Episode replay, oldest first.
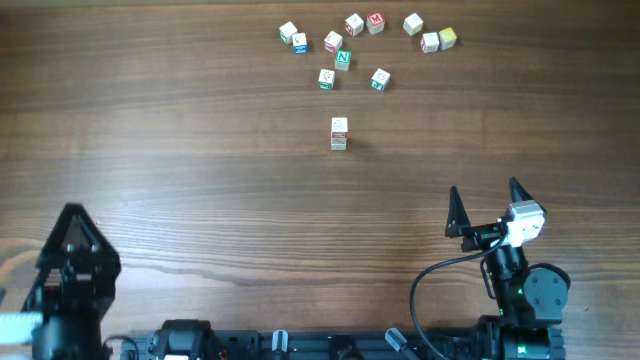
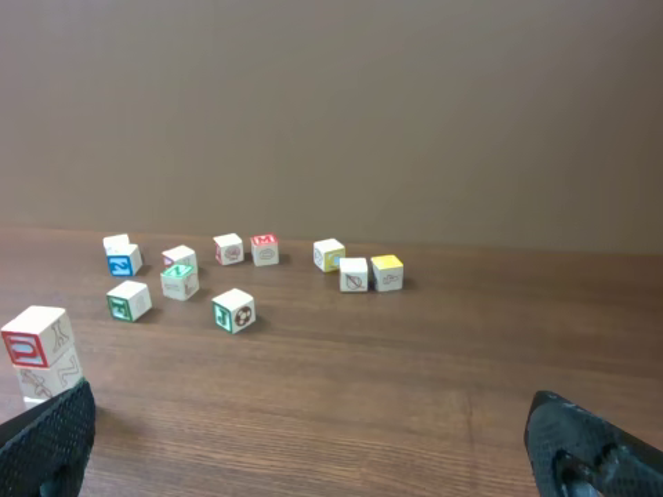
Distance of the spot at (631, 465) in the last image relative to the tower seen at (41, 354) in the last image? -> 13.1 inches
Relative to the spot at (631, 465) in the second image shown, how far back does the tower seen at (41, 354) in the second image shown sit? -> 8.9 inches
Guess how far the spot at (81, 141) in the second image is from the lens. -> 24.6 inches
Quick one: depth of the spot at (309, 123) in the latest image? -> 22.9 inches
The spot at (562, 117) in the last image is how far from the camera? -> 21.5 inches
